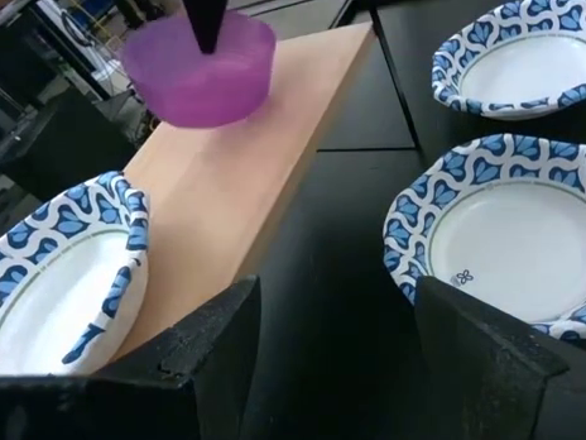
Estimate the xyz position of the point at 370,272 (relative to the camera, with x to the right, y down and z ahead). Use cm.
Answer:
(7.3, 4.9, 38.2)

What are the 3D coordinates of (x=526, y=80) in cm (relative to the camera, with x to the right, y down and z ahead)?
(24.9, -14.9, 42.9)

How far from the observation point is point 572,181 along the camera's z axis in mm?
318

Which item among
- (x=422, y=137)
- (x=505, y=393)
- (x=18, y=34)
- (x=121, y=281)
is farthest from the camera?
(x=18, y=34)

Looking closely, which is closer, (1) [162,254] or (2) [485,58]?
(1) [162,254]

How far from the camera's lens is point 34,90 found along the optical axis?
3.353m

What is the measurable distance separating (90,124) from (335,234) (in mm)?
2665

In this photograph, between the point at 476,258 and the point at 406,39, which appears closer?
the point at 476,258

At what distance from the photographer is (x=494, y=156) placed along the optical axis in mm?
351

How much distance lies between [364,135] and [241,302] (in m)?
0.446

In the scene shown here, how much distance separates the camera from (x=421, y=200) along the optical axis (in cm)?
35.9

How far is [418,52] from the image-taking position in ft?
1.839

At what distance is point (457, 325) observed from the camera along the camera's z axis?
8.1 centimetres

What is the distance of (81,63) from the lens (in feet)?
11.518

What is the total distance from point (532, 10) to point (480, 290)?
1.124ft

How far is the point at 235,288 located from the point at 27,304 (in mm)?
264

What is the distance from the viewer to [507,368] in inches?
2.57

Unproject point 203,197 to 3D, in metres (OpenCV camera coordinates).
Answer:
(-0.066, -0.016, 0.303)

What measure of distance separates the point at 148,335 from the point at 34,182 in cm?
256.6

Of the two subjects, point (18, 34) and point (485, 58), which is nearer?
point (485, 58)

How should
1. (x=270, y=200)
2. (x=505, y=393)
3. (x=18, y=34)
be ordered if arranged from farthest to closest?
1. (x=18, y=34)
2. (x=270, y=200)
3. (x=505, y=393)

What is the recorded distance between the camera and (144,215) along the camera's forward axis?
244mm

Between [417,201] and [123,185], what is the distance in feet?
0.778
